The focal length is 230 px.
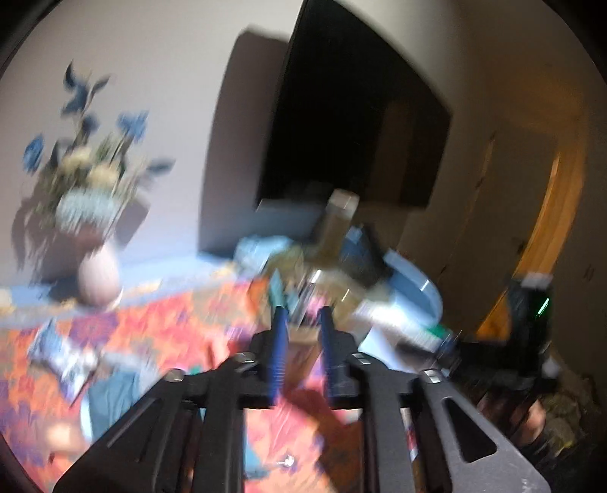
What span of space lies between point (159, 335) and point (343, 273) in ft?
1.479

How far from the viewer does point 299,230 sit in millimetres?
747

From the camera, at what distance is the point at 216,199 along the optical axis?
0.513 m

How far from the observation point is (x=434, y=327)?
0.494 meters

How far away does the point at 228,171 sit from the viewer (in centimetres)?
49.6

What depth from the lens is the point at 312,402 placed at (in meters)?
0.282

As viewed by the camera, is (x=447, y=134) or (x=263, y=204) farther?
(x=447, y=134)

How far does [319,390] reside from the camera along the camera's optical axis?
303mm

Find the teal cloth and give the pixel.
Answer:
(114, 394)

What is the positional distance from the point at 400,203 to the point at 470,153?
1.449m

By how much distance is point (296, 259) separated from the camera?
22.71 inches

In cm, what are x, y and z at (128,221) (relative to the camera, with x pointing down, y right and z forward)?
(-6.8, -36.8, 39.3)

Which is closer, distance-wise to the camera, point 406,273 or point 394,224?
point 406,273

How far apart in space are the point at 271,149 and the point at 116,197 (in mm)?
299

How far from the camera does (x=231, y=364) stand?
0.256 ft

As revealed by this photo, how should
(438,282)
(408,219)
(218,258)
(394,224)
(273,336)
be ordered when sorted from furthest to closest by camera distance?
(438,282) → (408,219) → (394,224) → (218,258) → (273,336)

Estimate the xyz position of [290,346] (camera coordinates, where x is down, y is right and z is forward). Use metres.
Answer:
(0.107, -0.013, 0.253)

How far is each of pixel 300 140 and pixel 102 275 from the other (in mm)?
459
